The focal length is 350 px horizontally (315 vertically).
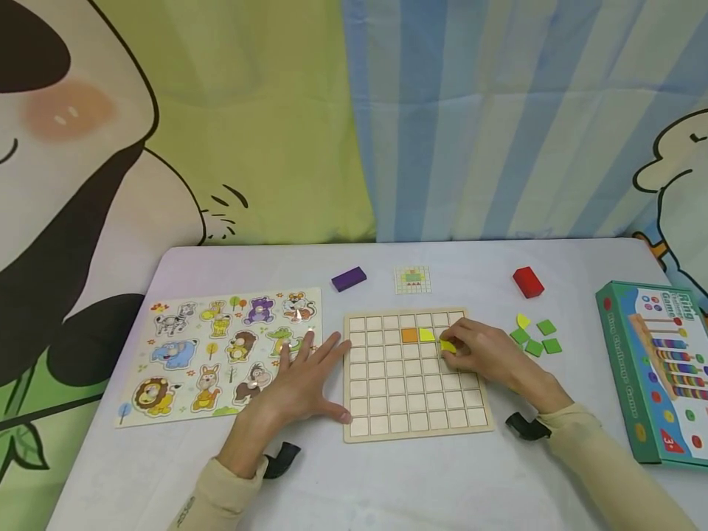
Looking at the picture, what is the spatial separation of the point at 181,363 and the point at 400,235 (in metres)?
0.450

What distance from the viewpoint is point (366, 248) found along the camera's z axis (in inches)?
28.49

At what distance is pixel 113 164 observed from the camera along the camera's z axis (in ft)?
1.842

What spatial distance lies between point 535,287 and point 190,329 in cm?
61.4

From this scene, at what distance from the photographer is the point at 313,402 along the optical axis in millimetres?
469

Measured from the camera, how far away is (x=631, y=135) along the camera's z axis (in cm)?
49.4

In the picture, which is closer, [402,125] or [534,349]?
[402,125]

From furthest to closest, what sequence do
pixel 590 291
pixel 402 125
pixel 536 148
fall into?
pixel 590 291 > pixel 536 148 > pixel 402 125

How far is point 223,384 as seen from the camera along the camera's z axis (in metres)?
0.566

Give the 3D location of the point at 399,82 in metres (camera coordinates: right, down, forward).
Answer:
(0.055, -0.248, 0.420)

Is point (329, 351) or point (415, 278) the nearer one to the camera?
point (329, 351)

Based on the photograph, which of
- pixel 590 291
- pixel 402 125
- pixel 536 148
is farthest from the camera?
pixel 590 291

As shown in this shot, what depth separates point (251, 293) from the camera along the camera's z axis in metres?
0.665

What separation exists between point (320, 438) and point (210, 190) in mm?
467

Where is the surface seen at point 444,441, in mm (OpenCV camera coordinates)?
(131, 285, 488)

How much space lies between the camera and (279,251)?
2.429 feet

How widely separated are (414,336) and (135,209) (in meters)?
0.513

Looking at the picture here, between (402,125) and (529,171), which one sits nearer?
(402,125)

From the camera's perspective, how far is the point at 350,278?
66.1cm

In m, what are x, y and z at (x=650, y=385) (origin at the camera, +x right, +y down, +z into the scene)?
(0.435, 0.198, 0.457)

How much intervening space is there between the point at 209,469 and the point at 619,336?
61.7cm

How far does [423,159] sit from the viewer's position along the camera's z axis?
52.4cm

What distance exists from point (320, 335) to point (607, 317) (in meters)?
0.504
